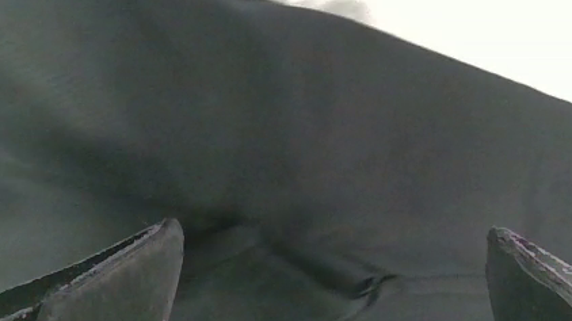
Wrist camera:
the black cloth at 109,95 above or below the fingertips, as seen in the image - above
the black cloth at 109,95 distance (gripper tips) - 3.0 inches
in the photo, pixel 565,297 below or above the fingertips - below
